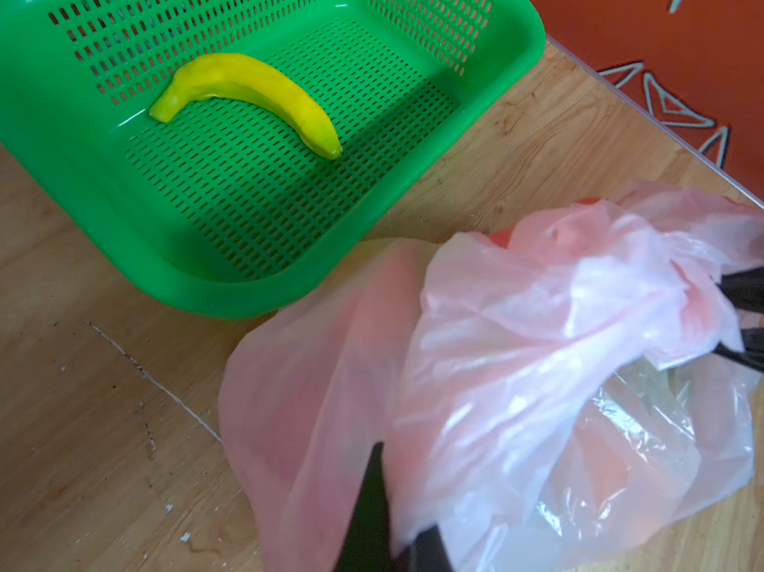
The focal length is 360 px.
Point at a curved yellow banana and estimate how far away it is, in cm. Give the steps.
Pixel: (230, 76)
Edge pixels: (171, 81), (328, 116)
Size in pixels = sqrt((328 - 171)^2 + (116 - 81)^2) = 161 px
Physical size ≈ 13.4 cm
Distance from the camera = focal length * physical size / size in pixels = 360 * 13.4 / 161 = 30.0 cm
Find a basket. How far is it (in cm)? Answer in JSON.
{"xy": [220, 215], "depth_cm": 28.8}
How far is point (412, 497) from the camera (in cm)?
7.1
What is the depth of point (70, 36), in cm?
25.0
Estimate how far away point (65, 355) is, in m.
0.232
